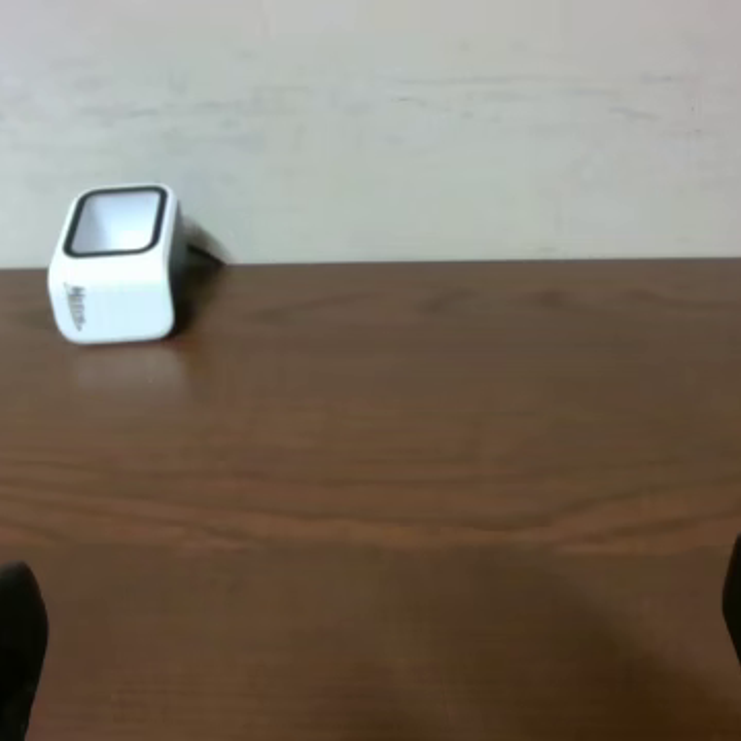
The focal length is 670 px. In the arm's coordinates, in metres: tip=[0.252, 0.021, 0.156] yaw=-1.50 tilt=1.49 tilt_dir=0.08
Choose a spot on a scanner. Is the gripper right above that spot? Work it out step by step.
Scanner: at (118, 264)
Going straight down, the gripper lands: below the picture
Gap right in the picture ≈ -0.183 m
Gap up in the picture ≈ 0.377 m
Picture right, in the arm's axes = (cos(yaw), sin(yaw)) = (cos(-1.50), sin(-1.50)) = (0.071, -0.997)
Picture up, in the arm's axes = (-sin(yaw), cos(yaw)) = (0.997, 0.071)
Move = gap right · picture right + gap up · picture up = -0.183 · (0.071, -0.997) + 0.377 · (0.997, 0.071) = (0.363, 0.209) m
Goal = tip + move = (0.252, 0.021) + (0.363, 0.209) = (0.615, 0.230) m
Distance to move = √(0.363² + 0.209²) = 0.419 m
Lined up (within 0.02 m)? 0.419 ≥ 0.02, so no
